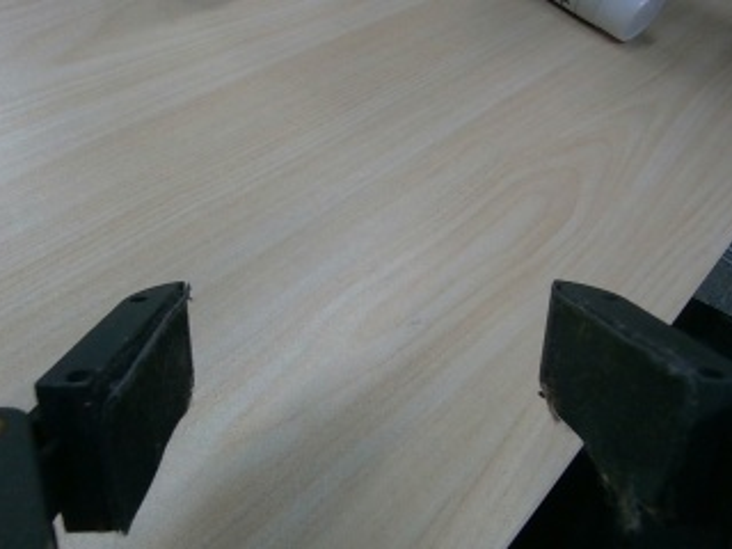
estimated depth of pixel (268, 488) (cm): 12.3
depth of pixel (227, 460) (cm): 12.5
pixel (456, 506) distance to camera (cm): 13.0
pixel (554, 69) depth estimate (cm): 26.5
